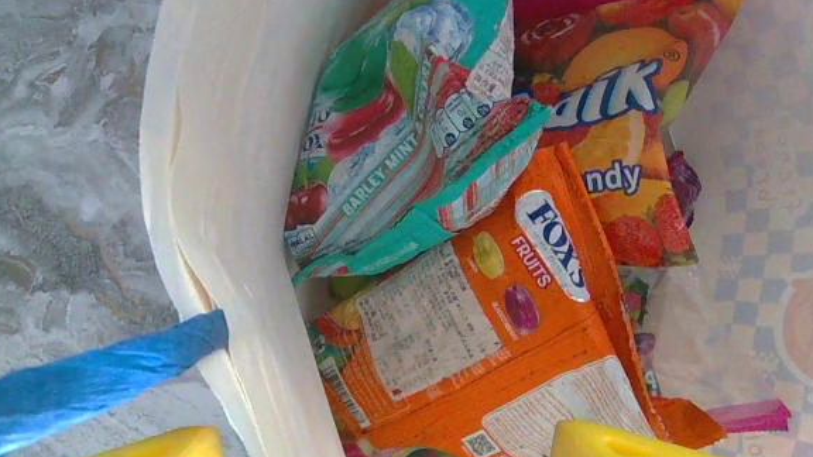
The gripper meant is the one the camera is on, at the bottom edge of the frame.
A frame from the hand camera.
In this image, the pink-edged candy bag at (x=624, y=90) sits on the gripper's right.
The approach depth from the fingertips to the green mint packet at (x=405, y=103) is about 139 mm.
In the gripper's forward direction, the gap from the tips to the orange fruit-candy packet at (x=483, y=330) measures 106 mm.
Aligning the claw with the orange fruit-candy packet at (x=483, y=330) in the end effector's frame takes 38 mm to the right and 48 mm down.
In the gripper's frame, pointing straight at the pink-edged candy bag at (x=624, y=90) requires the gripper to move up.
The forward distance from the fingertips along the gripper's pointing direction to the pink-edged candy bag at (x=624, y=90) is 142 mm.
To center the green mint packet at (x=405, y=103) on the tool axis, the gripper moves 8 mm to the right and 30 mm up.
